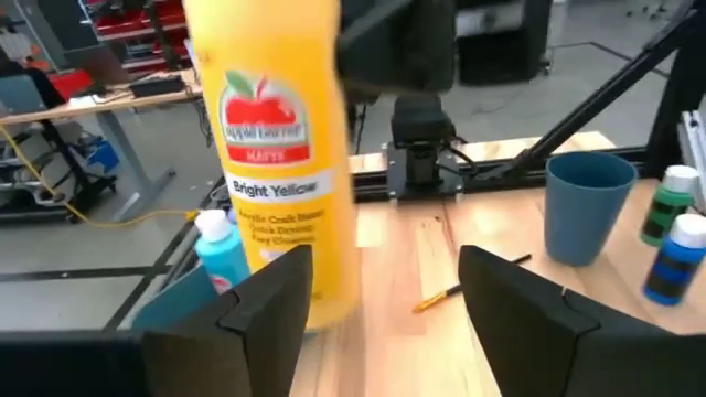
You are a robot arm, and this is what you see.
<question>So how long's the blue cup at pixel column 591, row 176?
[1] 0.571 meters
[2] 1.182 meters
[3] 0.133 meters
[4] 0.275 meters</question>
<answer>[3]</answer>
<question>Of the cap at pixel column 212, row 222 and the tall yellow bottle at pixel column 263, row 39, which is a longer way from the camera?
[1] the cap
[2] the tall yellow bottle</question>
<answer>[1]</answer>
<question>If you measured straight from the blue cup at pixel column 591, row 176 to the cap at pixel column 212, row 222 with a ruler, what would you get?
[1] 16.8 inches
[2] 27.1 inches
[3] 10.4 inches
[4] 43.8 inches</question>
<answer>[1]</answer>
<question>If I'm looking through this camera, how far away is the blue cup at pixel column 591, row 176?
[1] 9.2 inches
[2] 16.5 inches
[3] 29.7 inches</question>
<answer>[2]</answer>
